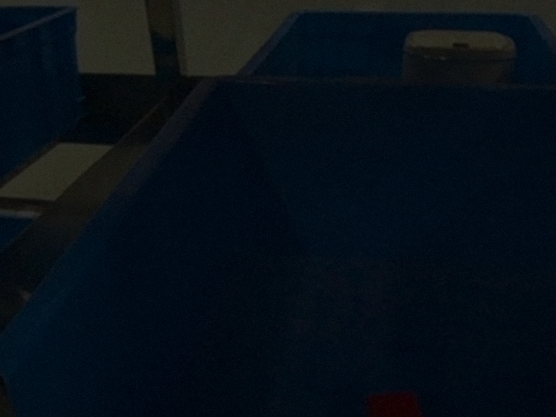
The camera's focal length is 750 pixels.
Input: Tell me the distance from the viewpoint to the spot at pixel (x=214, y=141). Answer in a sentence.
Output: Along the camera's viewing axis, the spot at pixel (x=214, y=141) is 0.613 meters out.
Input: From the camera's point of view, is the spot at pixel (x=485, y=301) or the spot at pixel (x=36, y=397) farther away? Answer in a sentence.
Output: When the spot at pixel (x=36, y=397) and the spot at pixel (x=485, y=301) are compared by camera distance, the farther is the spot at pixel (x=485, y=301).
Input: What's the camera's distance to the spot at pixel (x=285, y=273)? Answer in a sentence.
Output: From where the picture was taken, the spot at pixel (x=285, y=273) is about 0.676 meters away.
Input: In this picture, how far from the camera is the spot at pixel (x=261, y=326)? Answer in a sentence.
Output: The depth of the spot at pixel (x=261, y=326) is 0.608 meters.
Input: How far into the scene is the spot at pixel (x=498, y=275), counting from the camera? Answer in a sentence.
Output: The z-distance from the camera to the spot at pixel (x=498, y=275) is 0.671 meters.
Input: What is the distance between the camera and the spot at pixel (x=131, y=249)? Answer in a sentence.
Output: Relative to the camera, the spot at pixel (x=131, y=249) sits at a depth of 0.432 meters.
